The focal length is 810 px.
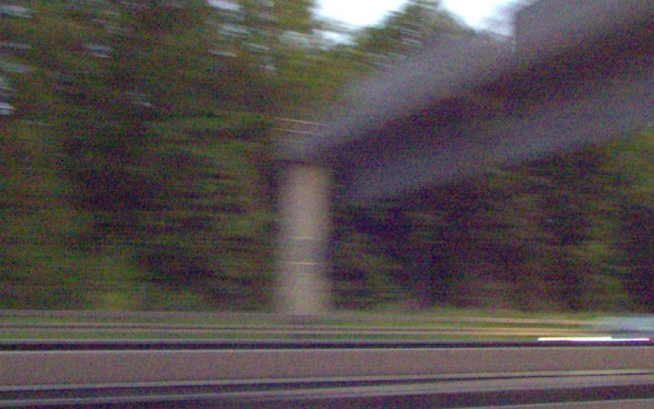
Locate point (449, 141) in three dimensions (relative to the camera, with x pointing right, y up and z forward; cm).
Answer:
(376, 179, 2507)

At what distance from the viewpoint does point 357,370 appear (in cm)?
557

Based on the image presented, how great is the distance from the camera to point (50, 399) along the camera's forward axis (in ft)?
20.8

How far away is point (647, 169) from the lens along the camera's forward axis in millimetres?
52056

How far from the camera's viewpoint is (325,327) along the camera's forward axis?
3622 centimetres

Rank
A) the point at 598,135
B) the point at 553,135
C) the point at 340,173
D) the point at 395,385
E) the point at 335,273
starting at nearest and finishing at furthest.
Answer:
1. the point at 395,385
2. the point at 598,135
3. the point at 553,135
4. the point at 335,273
5. the point at 340,173

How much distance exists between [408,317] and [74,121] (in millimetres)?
17915

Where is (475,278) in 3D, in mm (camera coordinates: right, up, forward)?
(10539, -5079, 57244)

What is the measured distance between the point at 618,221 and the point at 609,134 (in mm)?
48138

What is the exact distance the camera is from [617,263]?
6337 centimetres

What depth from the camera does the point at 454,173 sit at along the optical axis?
24630mm

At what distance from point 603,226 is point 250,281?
112ft

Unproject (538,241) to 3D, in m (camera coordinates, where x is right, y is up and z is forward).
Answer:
(14.07, -2.42, 53.69)

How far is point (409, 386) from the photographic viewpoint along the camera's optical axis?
6914 millimetres

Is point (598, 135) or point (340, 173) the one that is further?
point (340, 173)

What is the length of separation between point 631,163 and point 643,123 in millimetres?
44610

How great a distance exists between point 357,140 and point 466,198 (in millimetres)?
32755

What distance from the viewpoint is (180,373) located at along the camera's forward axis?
198 inches

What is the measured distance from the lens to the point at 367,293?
4976 centimetres

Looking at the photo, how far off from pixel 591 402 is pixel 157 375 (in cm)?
343

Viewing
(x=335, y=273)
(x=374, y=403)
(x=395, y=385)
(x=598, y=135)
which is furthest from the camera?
(x=335, y=273)

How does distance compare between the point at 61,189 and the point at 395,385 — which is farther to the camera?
the point at 61,189
